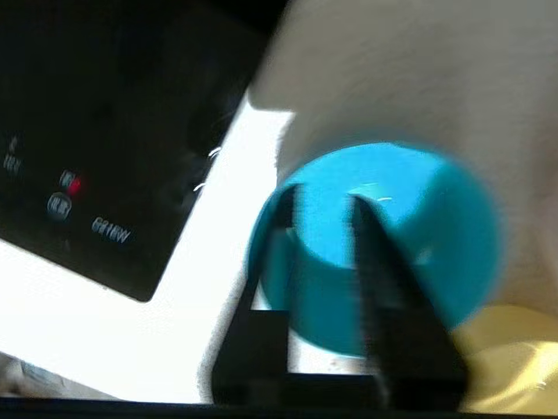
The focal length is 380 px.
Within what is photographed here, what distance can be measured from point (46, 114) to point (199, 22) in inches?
3.65

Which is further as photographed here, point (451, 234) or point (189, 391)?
point (189, 391)

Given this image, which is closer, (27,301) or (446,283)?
(446,283)

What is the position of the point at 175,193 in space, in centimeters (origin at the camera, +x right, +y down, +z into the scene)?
(-5.8, -0.9, 21.4)

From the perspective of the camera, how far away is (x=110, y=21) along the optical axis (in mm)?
179

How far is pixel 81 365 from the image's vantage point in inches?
11.04

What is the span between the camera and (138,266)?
9.24 inches

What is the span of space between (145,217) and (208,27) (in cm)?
10.9

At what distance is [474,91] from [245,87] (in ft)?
0.39

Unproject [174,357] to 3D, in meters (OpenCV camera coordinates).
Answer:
(-0.077, 0.109, 0.277)

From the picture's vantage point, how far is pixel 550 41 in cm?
18.1

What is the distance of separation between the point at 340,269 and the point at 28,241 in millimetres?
187

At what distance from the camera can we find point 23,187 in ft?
0.70

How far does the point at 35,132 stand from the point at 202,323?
0.15 meters

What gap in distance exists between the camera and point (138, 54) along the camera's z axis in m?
0.18

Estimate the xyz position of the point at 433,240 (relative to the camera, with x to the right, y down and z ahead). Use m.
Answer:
(0.079, 0.016, 0.191)

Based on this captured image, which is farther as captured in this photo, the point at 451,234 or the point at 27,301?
the point at 27,301

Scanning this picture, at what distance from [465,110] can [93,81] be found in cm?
19.2

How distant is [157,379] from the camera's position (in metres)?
0.28

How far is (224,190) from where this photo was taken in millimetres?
225

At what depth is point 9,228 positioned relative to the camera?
0.23m
